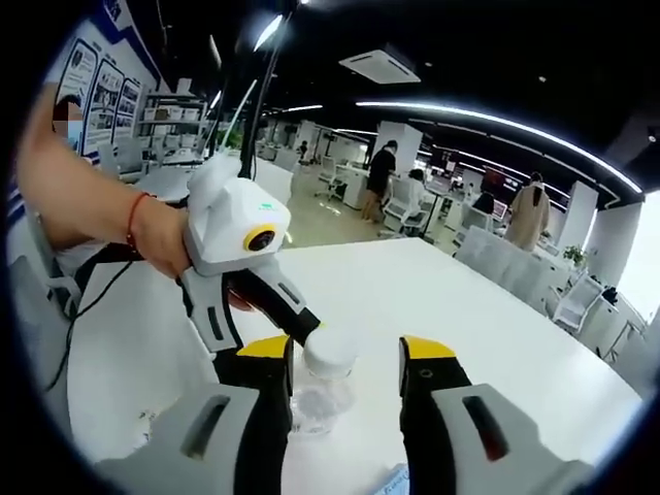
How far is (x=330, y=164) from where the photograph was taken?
471.5 centimetres

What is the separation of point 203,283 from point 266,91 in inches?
20.84

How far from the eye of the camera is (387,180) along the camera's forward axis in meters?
3.42

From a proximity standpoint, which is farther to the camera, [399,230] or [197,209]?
[399,230]

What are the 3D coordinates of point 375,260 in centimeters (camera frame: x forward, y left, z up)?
(65.1, -10.2, -6.0)

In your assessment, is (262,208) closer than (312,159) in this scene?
Yes

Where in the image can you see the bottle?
[322, 386]

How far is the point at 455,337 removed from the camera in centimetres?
38.4

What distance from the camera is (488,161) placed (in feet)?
13.67

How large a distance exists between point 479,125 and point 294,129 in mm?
4458

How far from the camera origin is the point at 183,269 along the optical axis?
0.471 ft

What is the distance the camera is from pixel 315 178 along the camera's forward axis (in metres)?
4.87

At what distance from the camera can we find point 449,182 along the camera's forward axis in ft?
10.17

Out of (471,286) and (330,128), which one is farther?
(330,128)

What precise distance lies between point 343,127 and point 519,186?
4.48m

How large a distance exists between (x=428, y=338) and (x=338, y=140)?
17.855 feet

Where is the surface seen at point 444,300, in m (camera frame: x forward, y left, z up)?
(0.518, -0.273, -0.160)

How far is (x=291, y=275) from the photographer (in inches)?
18.46
